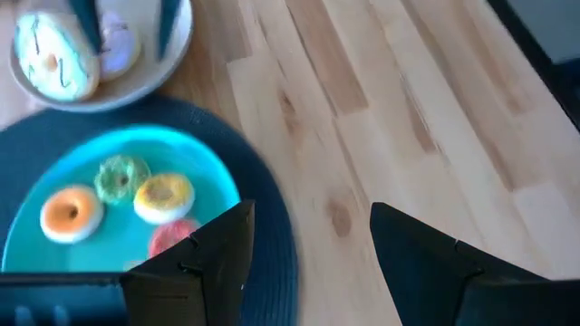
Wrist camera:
In 3D, how far are the fingertips from the white-iced donut near (56, 62)? Reply in plain English.
The separation between the fingertips and the white-iced donut near (56, 62) measures 33.2 centimeters.

